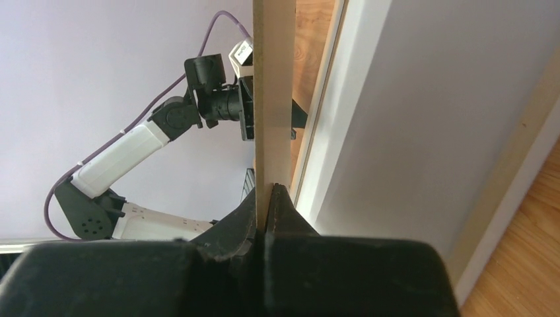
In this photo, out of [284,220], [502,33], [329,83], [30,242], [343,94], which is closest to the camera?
[284,220]

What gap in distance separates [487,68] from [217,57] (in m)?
0.393

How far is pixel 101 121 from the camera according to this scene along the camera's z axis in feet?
2.467

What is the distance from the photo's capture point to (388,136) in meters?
0.335

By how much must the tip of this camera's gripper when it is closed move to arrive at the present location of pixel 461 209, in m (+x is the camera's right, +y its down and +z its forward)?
(0.166, 0.028, 0.094)

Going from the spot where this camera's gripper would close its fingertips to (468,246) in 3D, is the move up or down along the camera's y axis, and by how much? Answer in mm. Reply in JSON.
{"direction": "down", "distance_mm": 57}

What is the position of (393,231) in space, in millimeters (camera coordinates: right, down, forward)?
(131, 83, 315)

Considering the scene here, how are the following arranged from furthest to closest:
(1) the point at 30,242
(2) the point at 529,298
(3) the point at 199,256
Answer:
(1) the point at 30,242 > (2) the point at 529,298 > (3) the point at 199,256

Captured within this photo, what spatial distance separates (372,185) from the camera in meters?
0.354

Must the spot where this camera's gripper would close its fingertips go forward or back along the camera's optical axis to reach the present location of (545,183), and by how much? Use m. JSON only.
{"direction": "forward", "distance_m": 0.041}

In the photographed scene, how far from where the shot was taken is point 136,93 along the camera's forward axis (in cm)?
74.3

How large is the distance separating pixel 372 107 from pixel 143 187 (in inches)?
29.88

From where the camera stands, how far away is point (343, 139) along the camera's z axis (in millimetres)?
424

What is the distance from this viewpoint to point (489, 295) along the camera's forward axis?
0.217 meters

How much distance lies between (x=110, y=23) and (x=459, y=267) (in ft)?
2.620

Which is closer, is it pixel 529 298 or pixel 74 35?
pixel 529 298

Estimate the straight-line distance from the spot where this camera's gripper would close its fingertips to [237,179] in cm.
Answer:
82.4

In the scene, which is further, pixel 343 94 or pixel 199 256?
pixel 343 94

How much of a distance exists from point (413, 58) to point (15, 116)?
88.8 cm

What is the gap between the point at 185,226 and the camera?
597 millimetres

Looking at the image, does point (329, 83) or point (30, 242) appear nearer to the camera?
point (329, 83)

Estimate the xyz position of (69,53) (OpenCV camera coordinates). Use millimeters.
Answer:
(-493, -244, 664)

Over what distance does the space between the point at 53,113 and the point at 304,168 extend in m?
0.658

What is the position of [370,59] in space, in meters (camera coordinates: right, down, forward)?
(0.125, -0.130, 0.378)

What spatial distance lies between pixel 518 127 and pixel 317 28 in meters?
0.407

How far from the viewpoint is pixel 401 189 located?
1.018 ft

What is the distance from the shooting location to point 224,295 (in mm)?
53
